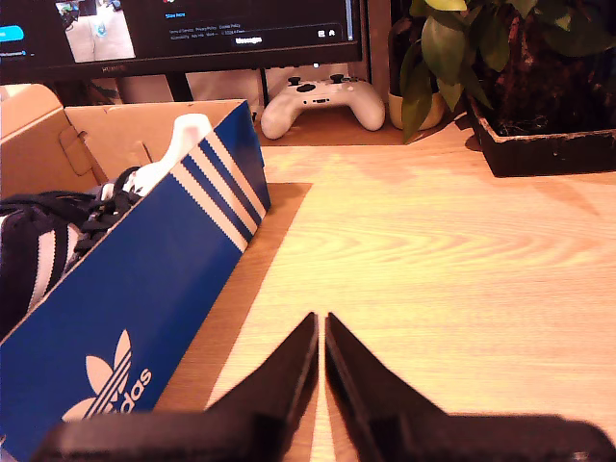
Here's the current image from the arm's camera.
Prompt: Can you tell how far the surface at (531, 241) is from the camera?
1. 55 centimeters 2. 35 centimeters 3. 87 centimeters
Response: 2

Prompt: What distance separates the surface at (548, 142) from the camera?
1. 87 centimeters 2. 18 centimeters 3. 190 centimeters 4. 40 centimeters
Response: 4

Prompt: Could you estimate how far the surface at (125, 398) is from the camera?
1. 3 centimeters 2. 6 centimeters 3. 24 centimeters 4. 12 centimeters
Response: 3

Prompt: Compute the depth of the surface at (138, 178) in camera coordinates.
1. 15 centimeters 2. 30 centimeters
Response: 2

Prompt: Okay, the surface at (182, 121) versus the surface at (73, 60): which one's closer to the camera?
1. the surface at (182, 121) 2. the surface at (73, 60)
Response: 1

